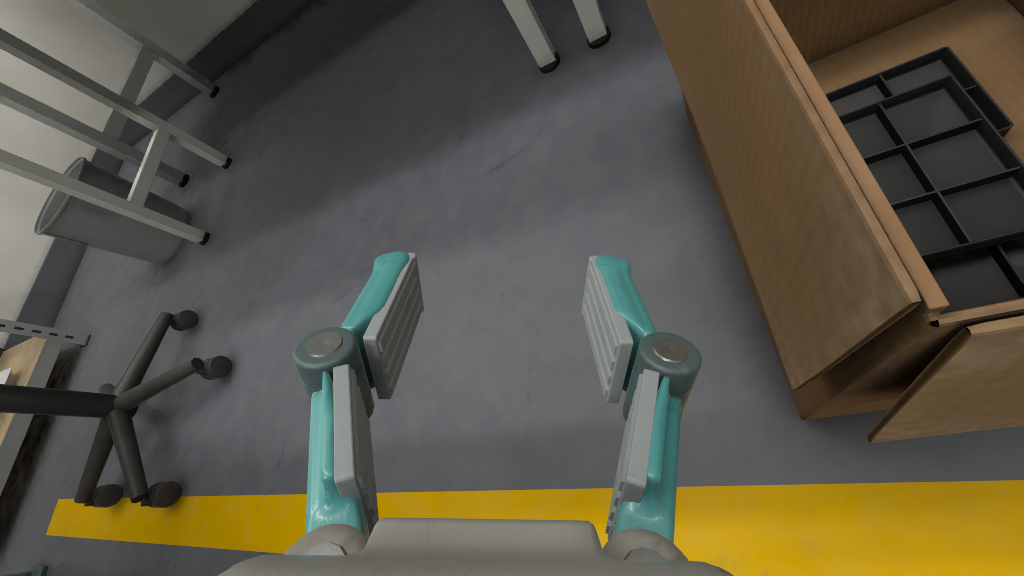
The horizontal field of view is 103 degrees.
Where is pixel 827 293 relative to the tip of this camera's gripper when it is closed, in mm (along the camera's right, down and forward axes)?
(117, -3, 10)

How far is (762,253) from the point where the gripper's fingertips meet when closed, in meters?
0.162

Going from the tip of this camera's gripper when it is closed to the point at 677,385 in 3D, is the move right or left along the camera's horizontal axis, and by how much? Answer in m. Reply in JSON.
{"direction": "right", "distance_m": 0.042}

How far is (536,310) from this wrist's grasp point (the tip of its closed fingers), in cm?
43.5

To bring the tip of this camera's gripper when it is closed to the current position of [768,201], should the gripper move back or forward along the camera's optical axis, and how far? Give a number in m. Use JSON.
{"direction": "forward", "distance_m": 0.049}

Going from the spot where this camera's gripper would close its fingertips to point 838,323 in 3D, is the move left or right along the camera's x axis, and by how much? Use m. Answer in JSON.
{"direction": "right", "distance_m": 0.119}

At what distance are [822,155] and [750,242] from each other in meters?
0.123

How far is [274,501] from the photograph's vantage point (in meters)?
0.694

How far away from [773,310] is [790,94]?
13.0cm

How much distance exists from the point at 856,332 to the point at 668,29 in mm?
279

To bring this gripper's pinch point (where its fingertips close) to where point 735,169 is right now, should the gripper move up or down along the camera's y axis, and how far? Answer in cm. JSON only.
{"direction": "up", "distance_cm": 7.1}

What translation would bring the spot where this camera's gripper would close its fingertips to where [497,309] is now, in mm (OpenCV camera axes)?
(-18, 27, 465)

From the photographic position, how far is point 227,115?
1469 millimetres

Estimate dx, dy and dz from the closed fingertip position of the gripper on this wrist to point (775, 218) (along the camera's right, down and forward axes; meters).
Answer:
(0.121, -0.036, 0.046)

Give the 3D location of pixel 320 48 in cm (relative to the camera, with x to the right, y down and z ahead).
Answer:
(-59.2, -74.1, 125.7)

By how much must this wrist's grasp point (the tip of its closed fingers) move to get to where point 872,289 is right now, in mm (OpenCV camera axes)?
(105, -4, -21)

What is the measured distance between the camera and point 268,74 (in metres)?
1.404

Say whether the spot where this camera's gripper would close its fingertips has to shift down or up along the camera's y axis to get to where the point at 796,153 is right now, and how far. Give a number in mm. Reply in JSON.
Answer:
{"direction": "up", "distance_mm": 51}

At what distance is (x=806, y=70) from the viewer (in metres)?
0.134

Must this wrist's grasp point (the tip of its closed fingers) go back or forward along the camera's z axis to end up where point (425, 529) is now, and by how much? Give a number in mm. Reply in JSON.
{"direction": "back", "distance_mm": 79}
